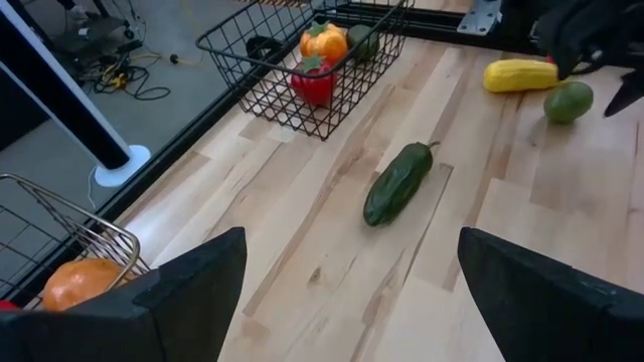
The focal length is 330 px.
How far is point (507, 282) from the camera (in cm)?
8.2
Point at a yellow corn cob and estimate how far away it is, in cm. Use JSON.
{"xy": [513, 74], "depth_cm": 45.1}
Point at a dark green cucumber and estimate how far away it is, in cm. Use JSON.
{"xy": [396, 185], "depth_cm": 35.9}
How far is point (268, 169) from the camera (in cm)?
44.4
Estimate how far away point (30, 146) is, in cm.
208.5
